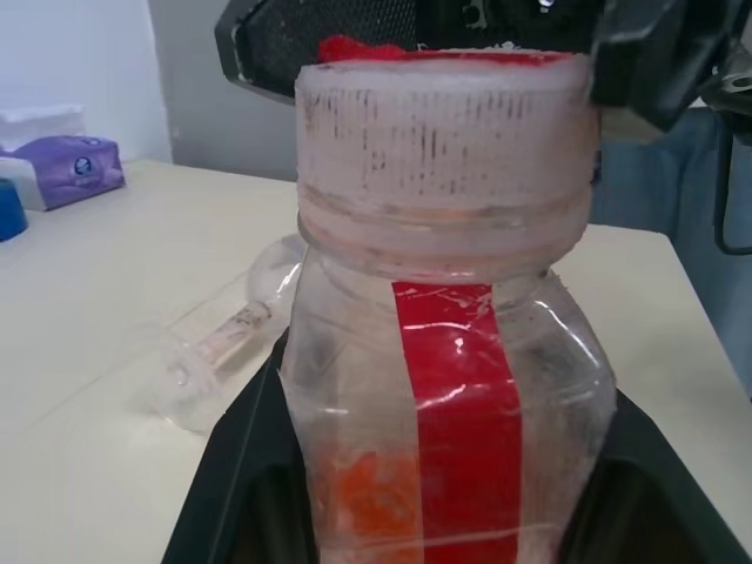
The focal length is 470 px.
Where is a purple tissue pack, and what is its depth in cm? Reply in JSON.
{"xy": [55, 170], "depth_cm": 53.6}
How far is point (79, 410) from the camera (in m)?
0.270
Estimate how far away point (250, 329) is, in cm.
32.4
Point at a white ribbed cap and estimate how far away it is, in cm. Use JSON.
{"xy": [442, 165], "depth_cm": 5.5}
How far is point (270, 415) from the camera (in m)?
0.064
